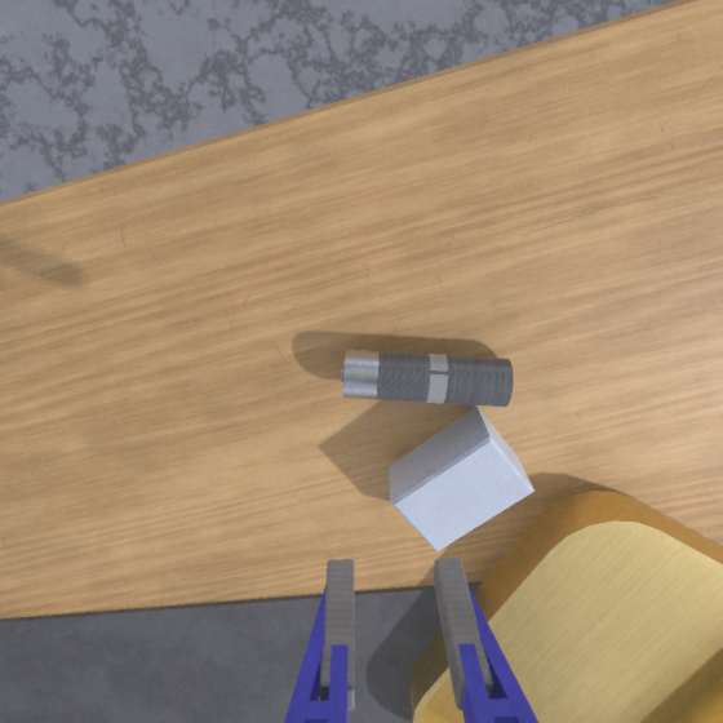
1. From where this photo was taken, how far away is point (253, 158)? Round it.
approximately 0.21m
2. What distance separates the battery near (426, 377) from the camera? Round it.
approximately 0.22m
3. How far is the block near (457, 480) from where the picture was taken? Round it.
approximately 0.23m
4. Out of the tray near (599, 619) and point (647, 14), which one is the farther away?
the tray near (599, 619)
